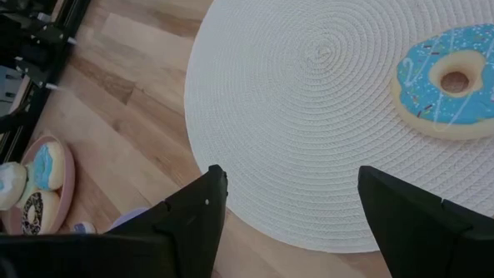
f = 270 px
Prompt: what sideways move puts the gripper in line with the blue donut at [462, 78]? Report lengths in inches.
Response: 5.1in right

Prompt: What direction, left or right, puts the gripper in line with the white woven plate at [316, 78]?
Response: right

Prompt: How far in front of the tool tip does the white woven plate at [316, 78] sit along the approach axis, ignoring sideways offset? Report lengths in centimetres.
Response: 16.8cm

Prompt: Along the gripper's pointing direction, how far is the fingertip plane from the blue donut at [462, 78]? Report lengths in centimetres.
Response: 10.0cm

